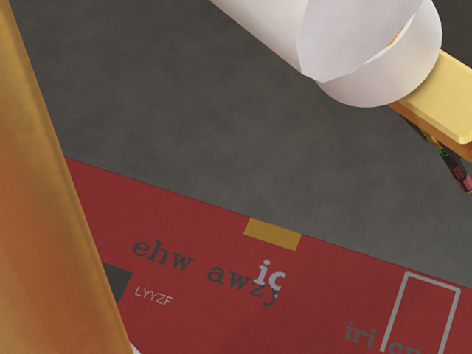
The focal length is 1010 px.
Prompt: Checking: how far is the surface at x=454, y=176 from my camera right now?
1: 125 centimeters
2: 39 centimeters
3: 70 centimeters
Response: 3

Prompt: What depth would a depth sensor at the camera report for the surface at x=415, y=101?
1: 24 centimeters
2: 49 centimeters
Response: 2

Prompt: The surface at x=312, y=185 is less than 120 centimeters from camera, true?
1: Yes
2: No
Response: 2

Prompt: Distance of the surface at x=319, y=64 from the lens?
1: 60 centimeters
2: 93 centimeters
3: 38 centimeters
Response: 3

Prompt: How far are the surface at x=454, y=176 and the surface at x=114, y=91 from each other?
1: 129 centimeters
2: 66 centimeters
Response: 1

